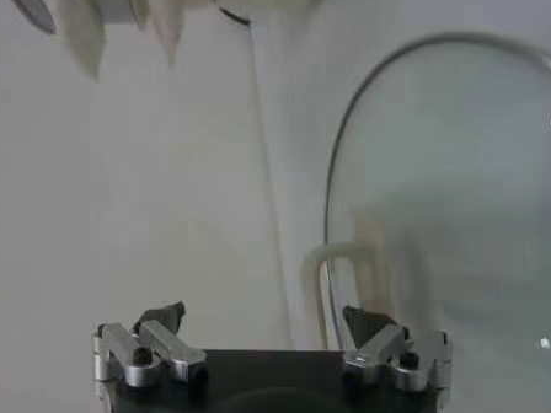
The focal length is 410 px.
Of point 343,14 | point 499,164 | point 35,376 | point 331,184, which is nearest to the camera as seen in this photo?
point 499,164

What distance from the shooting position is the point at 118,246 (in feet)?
1.770

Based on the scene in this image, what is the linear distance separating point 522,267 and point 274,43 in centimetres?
37.3

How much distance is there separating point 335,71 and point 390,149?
0.321ft

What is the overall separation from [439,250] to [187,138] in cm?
42.5

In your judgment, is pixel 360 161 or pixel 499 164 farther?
pixel 360 161

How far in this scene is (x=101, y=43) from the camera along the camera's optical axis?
284 millimetres

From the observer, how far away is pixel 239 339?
56.4 cm

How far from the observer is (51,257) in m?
0.519

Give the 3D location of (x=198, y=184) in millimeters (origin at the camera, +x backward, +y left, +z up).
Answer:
(-571, 110, 30)

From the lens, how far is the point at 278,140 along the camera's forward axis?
0.515 m

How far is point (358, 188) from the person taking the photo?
315mm

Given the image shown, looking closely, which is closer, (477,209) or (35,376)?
(477,209)

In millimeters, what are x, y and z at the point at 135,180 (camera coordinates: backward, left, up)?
(-553, 195, 37)

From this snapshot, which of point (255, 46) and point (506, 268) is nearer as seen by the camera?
point (506, 268)

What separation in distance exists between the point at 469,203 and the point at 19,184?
1.779ft

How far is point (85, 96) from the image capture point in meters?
0.549

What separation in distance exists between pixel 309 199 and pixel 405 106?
0.195 meters

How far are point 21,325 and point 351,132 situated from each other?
1.583 ft

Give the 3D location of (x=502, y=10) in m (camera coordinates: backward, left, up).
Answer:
(-0.172, -0.092, 0.080)

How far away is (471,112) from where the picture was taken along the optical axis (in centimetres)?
19.4

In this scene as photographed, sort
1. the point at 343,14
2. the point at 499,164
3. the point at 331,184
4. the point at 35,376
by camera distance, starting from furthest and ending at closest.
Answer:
the point at 35,376
the point at 331,184
the point at 343,14
the point at 499,164

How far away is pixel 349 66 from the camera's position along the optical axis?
0.303 metres
